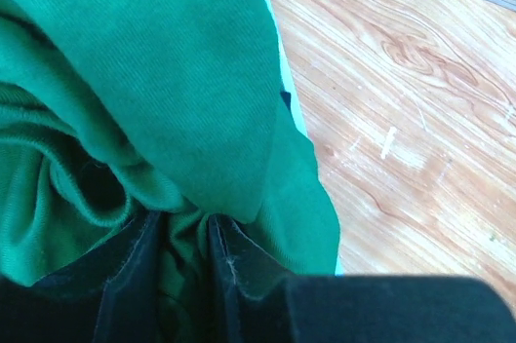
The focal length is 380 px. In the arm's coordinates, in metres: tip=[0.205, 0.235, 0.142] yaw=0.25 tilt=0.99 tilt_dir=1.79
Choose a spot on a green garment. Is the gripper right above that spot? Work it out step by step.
Green garment: pixel (103, 62)
Spot straight below the gripper: (185, 212)
Error right in the picture ≈ -0.026 m
Error up in the picture ≈ 0.045 m
Picture right, in the arm's axes = (cos(yaw), sin(yaw)) = (cos(0.25), sin(0.25)) = (0.969, 0.247)
Picture up, in the arm's axes = (-sin(yaw), cos(yaw)) = (-0.247, 0.969)
Move = error right × picture right + error up × picture up = -0.026 × (0.969, 0.247) + 0.045 × (-0.247, 0.969) = (-0.036, 0.037) m
Target = tip + move = (0.205, 0.235) + (-0.036, 0.037) = (0.169, 0.272) m
Length of the move = √((-0.036)² + 0.037²) = 0.052 m
Lined up (within 0.02 m)? 0.052 ≥ 0.02, so no
